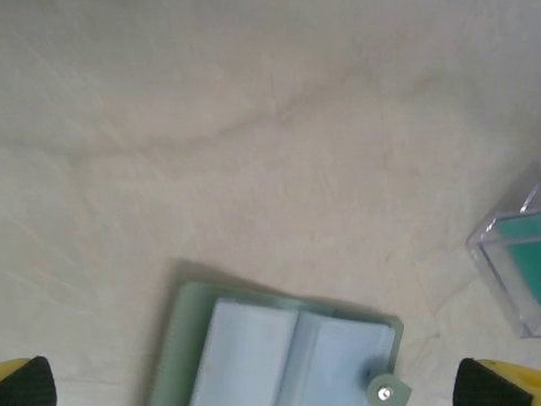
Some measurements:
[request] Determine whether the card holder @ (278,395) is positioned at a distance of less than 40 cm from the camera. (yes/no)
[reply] yes
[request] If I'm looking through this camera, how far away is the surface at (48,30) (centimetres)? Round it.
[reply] Approximately 19 cm.
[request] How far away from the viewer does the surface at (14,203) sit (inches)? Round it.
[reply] It's roughly 7 in from the lens.
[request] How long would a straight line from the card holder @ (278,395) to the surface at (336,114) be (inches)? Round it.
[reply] That's roughly 6 in.
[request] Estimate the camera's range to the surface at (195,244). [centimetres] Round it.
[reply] 22 cm.
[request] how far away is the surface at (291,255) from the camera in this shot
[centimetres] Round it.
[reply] That's 25 cm.
